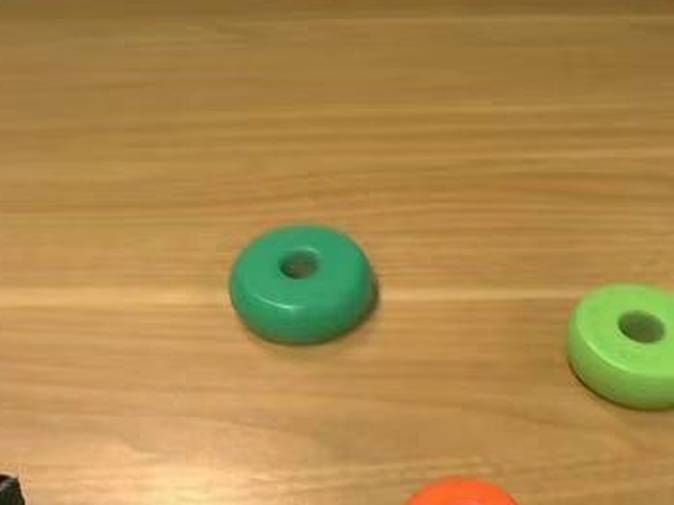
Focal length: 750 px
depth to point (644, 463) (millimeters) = 247
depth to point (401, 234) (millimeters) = 346
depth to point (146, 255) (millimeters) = 340
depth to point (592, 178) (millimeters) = 376
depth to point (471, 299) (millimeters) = 311
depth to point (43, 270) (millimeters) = 334
